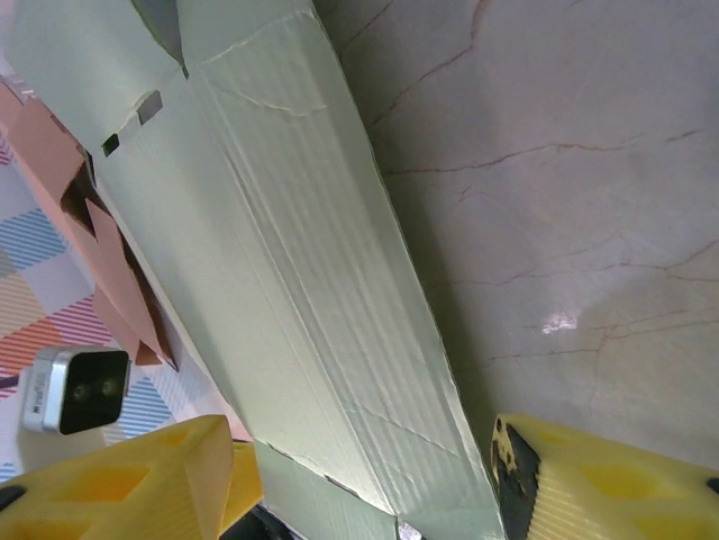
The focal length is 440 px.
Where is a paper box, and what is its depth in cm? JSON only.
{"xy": [51, 158], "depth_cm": 33.2}
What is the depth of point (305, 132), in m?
0.095
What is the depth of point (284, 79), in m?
0.091
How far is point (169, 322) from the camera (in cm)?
39.2
